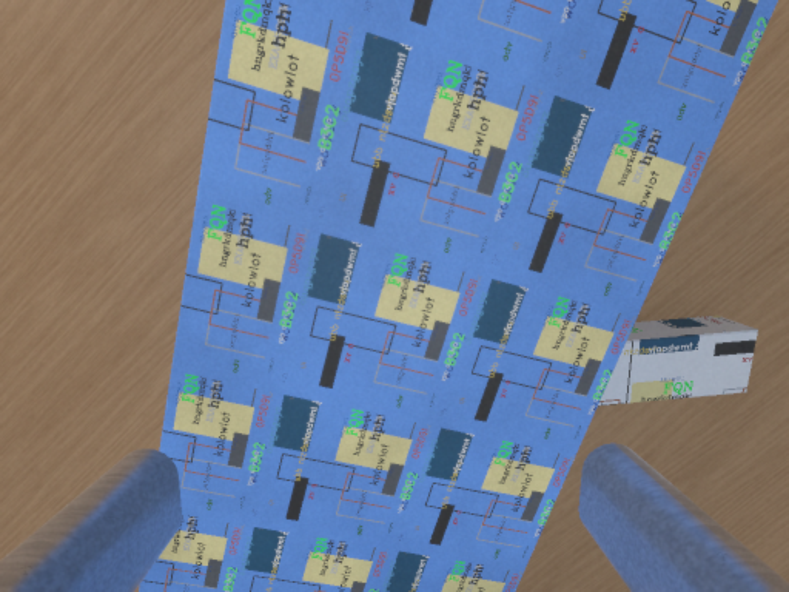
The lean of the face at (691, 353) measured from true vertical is 90 deg.
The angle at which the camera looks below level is 75 deg.
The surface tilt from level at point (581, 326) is 0 deg.
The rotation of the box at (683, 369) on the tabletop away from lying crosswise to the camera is 4 deg.
